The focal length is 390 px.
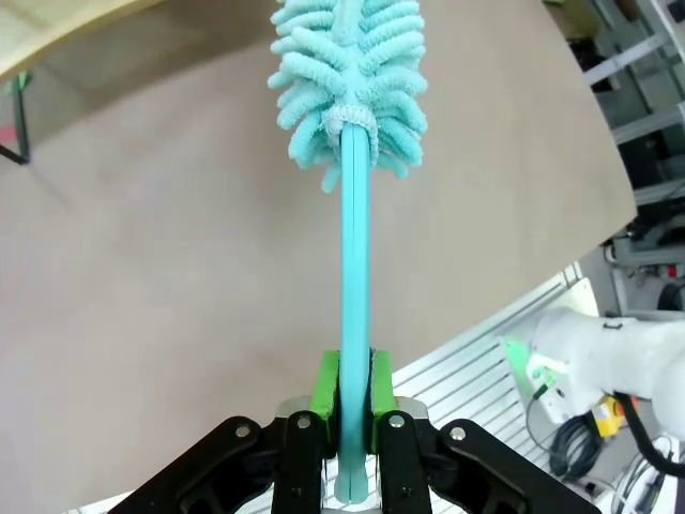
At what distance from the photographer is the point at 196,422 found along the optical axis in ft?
1.217

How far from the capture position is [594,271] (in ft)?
5.350

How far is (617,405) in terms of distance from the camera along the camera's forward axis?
60.9cm

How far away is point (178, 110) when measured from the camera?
0.378 meters

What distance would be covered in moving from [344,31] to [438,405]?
1.913ft

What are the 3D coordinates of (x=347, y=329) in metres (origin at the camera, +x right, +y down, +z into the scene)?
(0.000, 0.021, 0.123)

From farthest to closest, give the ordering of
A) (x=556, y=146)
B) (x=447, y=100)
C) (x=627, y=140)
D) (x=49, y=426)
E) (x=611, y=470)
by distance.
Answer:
(x=627, y=140), (x=611, y=470), (x=556, y=146), (x=447, y=100), (x=49, y=426)

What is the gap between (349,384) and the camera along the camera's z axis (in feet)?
0.398

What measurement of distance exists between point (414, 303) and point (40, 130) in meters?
0.492

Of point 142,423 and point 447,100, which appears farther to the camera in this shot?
point 447,100

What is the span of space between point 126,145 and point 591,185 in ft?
2.088

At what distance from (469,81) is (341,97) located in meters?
0.424

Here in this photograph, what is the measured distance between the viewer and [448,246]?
446 mm

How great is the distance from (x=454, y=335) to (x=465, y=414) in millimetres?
242

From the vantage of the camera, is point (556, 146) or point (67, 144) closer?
point (67, 144)

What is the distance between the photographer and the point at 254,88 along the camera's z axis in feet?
1.308

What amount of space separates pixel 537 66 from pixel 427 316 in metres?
0.424

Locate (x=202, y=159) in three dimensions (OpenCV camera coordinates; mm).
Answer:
(-153, -111, 383)

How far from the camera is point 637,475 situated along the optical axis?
0.581m

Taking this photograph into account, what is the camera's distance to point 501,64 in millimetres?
482

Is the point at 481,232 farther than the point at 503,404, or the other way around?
the point at 503,404

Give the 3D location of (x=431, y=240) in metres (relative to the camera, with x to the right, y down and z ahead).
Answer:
(0.097, -0.027, 0.441)

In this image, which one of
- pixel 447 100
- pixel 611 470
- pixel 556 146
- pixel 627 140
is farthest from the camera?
pixel 627 140
